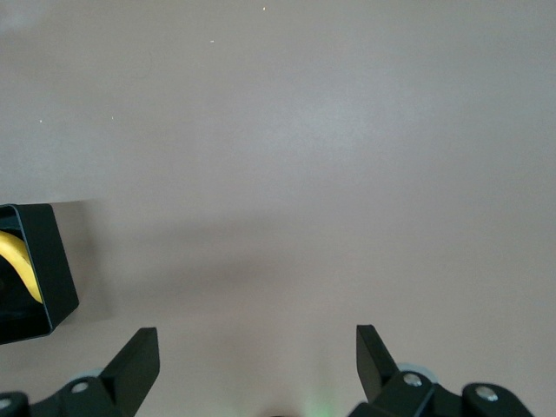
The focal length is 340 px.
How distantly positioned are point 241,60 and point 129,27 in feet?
0.701

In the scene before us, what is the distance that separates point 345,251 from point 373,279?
83 mm

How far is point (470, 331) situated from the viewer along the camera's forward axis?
70.7 cm

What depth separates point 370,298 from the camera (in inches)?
27.41

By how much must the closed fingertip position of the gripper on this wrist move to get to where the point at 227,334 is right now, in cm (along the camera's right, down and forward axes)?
(-10.1, 20.2, 54.3)

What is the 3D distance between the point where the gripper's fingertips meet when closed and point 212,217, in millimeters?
523

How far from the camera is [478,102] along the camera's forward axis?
641 mm

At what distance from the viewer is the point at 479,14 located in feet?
2.029

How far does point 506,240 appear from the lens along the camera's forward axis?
0.680 metres

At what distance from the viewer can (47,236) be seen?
2.020 feet

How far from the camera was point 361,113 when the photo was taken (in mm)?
644

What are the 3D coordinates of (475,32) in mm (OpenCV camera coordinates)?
(366, -332, 623)

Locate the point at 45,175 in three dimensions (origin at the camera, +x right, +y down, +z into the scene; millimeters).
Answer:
(-461, -67, 654)

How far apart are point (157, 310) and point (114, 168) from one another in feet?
0.989

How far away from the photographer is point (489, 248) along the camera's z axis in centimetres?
68.2

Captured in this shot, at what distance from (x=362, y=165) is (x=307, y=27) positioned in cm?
27.8

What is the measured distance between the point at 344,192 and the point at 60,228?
0.572 m

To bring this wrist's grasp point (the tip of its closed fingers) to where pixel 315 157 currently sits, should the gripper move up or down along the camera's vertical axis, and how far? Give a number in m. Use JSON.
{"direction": "up", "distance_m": 0.161}

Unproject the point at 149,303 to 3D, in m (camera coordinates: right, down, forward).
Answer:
(-0.271, 0.195, 0.696)

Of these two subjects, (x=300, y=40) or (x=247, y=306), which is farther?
(x=247, y=306)

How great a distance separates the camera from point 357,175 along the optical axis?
0.661m

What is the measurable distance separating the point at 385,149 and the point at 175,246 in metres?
0.457

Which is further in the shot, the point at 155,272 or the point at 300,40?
the point at 155,272

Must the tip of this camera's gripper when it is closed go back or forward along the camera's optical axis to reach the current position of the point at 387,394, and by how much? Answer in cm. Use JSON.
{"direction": "back", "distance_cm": 6.3}

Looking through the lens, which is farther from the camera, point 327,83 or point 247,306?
point 247,306
